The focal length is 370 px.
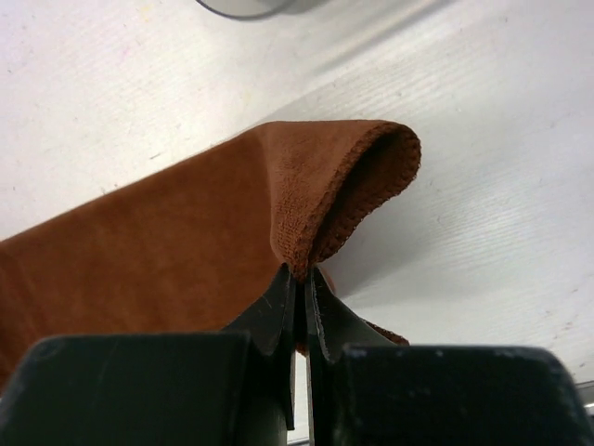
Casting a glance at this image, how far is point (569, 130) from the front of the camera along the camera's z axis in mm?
225

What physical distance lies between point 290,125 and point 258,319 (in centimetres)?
16.2

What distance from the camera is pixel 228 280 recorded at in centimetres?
29.4

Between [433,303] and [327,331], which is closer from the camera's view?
[327,331]

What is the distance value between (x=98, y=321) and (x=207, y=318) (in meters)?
0.11

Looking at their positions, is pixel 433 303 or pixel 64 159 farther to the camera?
pixel 64 159

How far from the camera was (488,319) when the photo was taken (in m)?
0.26

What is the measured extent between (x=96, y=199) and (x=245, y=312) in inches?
11.24

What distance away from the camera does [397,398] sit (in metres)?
0.03

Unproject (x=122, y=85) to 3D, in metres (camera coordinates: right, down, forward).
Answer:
(-0.147, -0.115, 0.292)

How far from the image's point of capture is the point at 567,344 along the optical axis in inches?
9.89

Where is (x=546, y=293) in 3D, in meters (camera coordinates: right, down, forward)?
(0.166, 0.044, 0.248)

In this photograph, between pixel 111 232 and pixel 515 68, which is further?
pixel 111 232

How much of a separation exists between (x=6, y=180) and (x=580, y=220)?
0.47 meters

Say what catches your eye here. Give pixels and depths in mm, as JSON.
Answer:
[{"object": "towel", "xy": [167, 251], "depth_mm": 304}]

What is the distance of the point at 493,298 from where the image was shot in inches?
10.11

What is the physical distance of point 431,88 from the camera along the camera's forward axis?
239 mm

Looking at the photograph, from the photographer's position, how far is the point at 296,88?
0.26 m
